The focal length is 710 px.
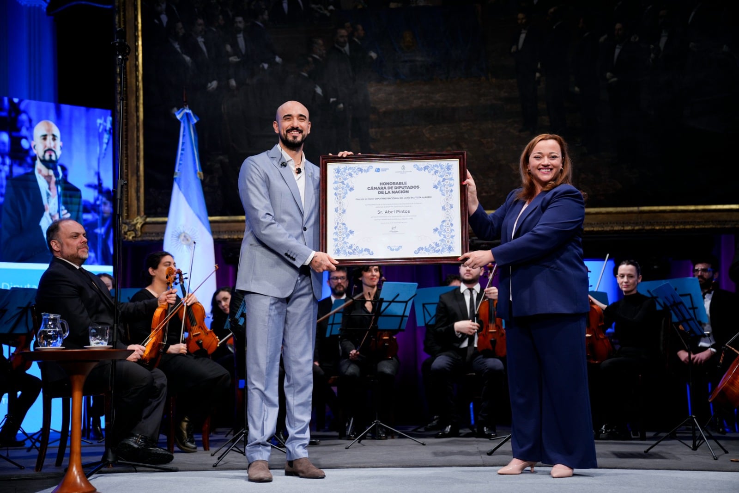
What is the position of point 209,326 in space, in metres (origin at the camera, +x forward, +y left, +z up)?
(8.04, 1.80, -0.91)

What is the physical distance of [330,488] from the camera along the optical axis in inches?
126

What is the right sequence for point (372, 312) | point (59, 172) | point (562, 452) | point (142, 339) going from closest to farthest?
point (562, 452) < point (142, 339) < point (372, 312) < point (59, 172)

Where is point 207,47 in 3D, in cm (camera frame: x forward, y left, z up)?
(905, 207, 253)

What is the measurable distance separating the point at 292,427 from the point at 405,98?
604cm

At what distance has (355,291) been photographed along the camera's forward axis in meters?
7.32

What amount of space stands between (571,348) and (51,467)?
3.57 m

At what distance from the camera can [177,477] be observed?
12.3 feet

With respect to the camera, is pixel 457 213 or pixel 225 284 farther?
pixel 225 284

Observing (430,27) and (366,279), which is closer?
(366,279)

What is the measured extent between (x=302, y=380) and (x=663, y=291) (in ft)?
10.7

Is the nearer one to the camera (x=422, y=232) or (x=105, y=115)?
(x=422, y=232)

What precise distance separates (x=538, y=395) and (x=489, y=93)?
5873 millimetres

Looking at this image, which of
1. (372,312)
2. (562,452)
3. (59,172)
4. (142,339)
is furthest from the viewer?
(59,172)

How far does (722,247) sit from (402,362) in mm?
4131

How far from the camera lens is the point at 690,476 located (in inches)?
140

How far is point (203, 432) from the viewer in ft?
19.3

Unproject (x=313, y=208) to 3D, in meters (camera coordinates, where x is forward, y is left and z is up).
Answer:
(3.92, 0.31, 0.21)

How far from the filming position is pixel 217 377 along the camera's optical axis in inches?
224

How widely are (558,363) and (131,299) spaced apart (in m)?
3.72

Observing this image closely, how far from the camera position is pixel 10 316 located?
6074 mm

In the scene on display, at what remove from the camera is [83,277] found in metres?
4.68

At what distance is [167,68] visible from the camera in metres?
8.96
